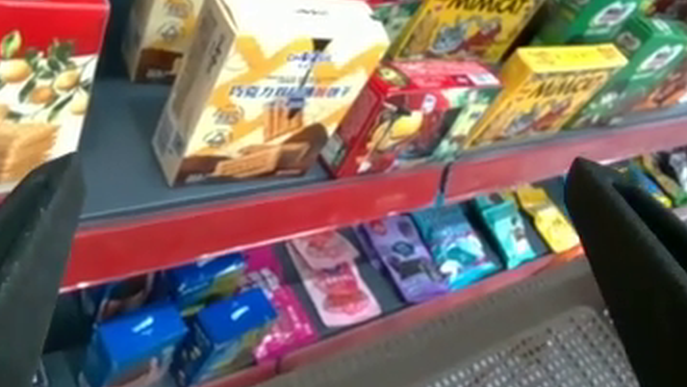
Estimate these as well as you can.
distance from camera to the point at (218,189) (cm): 45.9
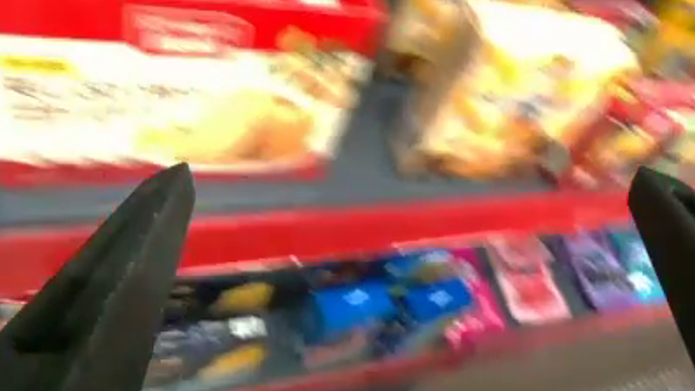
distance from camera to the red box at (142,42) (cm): 28.3
